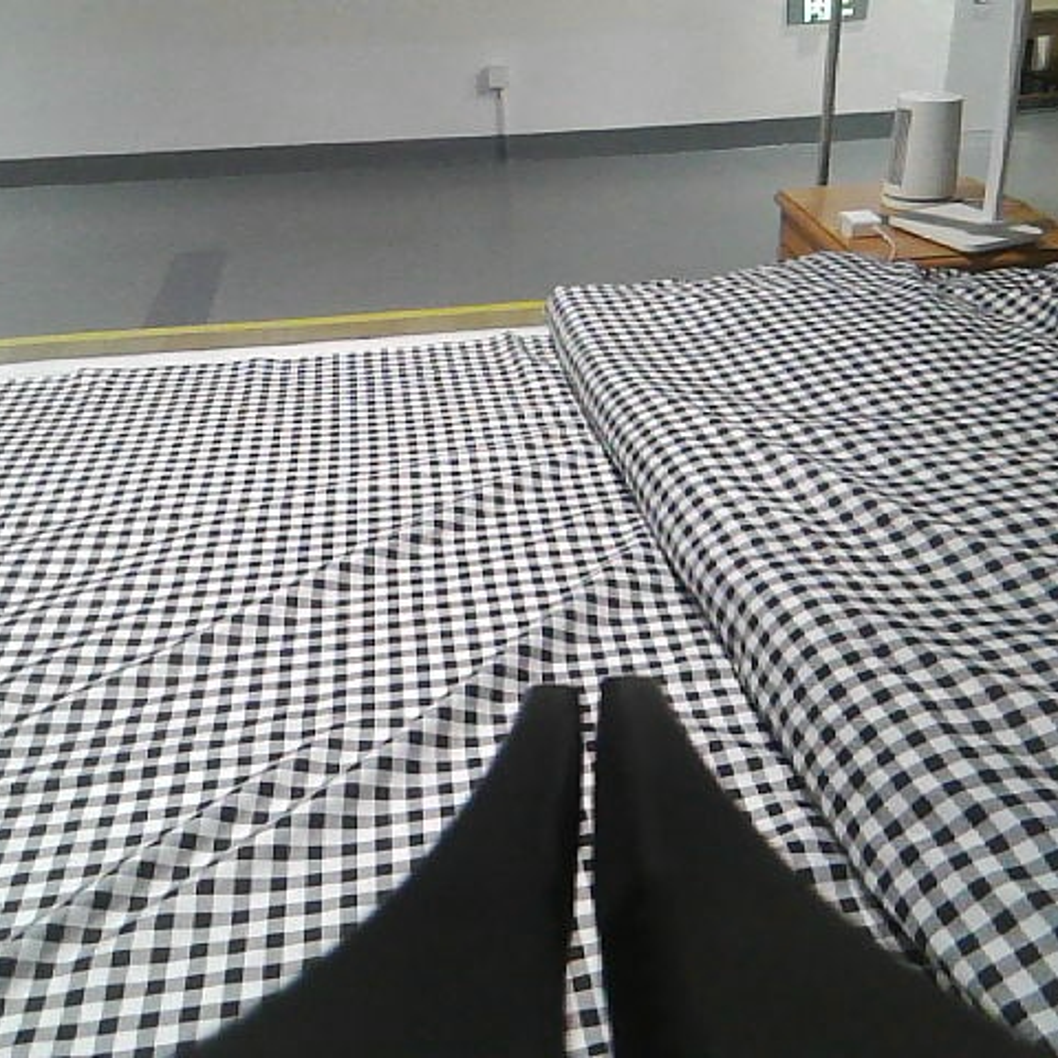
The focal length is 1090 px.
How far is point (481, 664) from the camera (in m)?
0.821
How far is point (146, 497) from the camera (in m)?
1.093
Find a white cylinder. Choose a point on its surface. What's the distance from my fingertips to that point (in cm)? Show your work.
Where the fingertips would meet: at (597, 752), depth: about 12.0 cm
White cylinder: at (926, 142), depth: about 193.7 cm
Ahead = object depth - fingertip depth = 193.7 - 12.0 = 181.7 cm
Right of the fingertips: about 58.3 cm
Down from the fingertips: about -62.5 cm
Distance = sqrt(ahead^2 + right^2 + down^2) = sqrt(181.7^2 + 58.3^2 + (-62.5)^2) = 200.8 cm
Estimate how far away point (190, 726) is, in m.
0.782
